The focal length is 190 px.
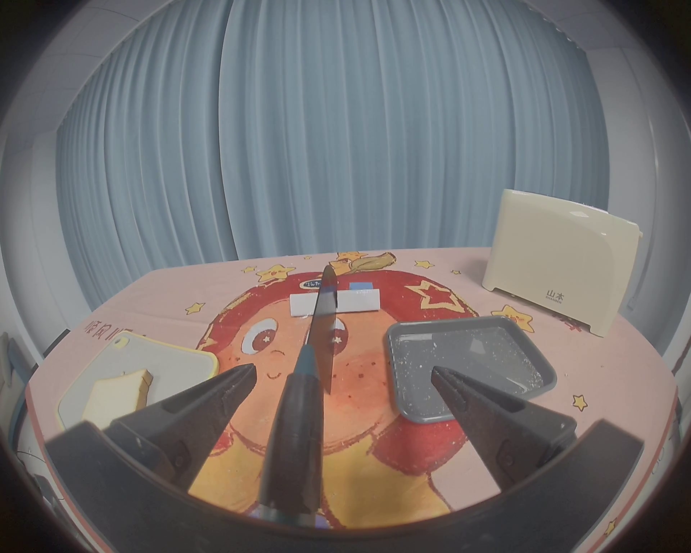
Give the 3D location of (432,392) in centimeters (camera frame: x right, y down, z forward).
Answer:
(6.9, 9.2, 12.5)

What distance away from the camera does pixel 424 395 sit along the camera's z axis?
0.12m

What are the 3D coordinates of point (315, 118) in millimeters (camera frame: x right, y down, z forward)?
(-136, -729, 698)

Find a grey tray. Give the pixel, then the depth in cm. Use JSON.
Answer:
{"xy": [468, 363], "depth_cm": 14.4}

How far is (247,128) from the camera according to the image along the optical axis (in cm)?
70.7

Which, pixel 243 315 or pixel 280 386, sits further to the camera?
pixel 243 315

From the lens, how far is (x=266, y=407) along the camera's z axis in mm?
127

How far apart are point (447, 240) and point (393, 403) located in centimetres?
106.4

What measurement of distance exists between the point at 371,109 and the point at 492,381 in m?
1.03

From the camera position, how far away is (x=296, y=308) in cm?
23.6

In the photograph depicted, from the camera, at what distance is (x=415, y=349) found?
16.9 cm

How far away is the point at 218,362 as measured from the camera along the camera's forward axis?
0.16 m

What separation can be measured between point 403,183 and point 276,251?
2.415 feet

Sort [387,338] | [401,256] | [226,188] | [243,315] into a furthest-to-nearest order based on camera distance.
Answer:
[226,188], [401,256], [243,315], [387,338]

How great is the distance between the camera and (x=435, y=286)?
0.28 m

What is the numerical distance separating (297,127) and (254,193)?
1.273 feet

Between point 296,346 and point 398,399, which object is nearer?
point 398,399

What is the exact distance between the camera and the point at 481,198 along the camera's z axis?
85.8cm
